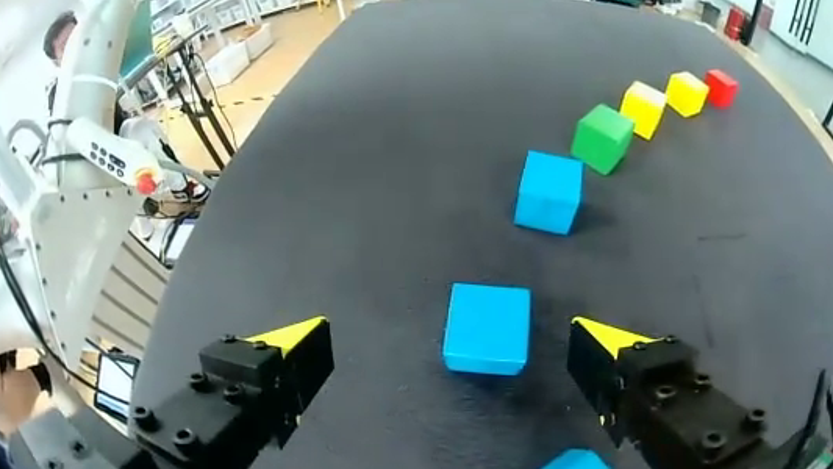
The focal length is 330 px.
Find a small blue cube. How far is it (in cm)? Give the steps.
Position in the image: (489, 329)
Opposite edges: (445, 326), (528, 333)
Apparent size = √((528 − 445)² + (333 − 326)²) = 83 px
True size ≈ 3.0 cm
Depth = focal length × true size ÷ apparent size = 330 × 3.0 ÷ 83 = 11.9 cm
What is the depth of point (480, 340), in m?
0.111
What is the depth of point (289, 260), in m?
0.169
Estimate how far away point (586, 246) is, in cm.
16.8
